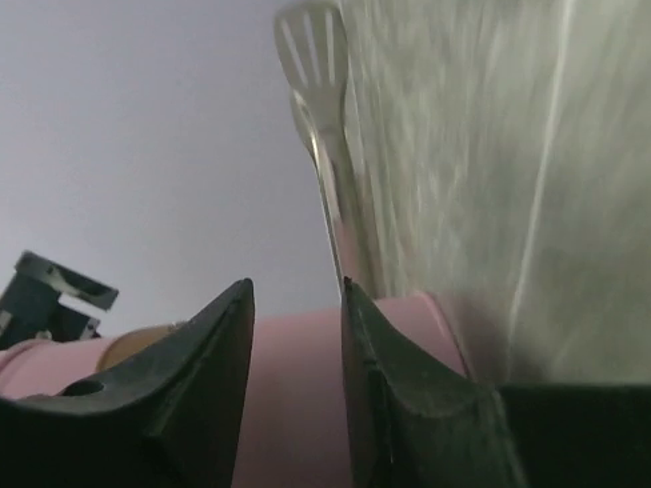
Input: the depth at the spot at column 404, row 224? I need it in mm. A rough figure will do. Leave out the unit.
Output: 207
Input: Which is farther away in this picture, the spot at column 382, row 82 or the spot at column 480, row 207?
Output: spot at column 382, row 82
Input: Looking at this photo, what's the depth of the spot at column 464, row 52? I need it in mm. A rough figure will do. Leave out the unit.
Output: 96
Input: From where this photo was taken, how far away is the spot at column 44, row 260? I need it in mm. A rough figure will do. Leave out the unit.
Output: 509
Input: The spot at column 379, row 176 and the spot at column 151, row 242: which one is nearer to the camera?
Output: spot at column 379, row 176
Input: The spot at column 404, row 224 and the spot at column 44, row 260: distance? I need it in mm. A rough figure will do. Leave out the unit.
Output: 432
